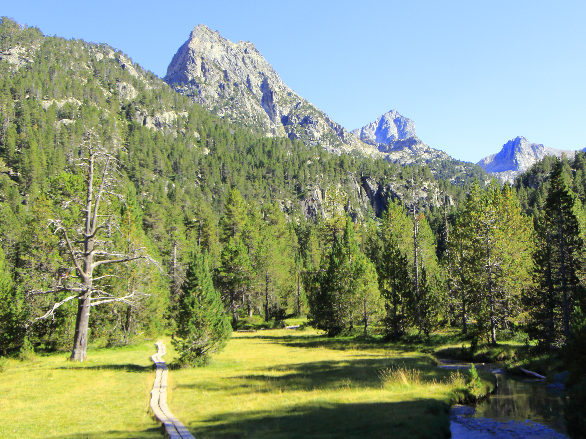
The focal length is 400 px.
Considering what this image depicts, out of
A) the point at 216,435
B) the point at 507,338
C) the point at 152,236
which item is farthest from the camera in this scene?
the point at 152,236

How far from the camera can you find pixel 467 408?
17097 mm

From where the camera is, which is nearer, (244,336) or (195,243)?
(244,336)

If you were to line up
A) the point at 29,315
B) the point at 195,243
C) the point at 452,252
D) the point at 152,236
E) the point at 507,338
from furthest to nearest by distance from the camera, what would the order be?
the point at 152,236, the point at 195,243, the point at 452,252, the point at 507,338, the point at 29,315

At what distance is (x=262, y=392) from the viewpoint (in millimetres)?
17756

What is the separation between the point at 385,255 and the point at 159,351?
21.2 meters

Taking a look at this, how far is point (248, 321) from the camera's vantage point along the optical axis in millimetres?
59248

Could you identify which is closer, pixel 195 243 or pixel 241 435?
pixel 241 435

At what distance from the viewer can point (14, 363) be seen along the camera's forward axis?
25341mm

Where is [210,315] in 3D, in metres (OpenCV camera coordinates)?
(-4.67, 5.45, 23.19)

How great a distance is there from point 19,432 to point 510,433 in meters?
15.5

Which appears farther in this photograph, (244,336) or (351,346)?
(244,336)

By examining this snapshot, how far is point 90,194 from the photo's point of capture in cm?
2671

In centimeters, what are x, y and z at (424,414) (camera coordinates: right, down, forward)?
(493, 728, 1474)

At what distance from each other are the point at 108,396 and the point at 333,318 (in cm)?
2733

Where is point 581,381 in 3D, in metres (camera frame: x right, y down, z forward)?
(8.79, 4.94, 11.75)

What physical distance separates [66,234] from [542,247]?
3749 centimetres

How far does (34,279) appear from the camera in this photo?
105ft

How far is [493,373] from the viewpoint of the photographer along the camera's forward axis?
76.8 ft

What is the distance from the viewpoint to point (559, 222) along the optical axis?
28552 mm

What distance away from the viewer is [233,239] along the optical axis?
60110 millimetres

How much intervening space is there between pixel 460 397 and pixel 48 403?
56.3 feet

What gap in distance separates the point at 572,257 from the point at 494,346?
897 cm
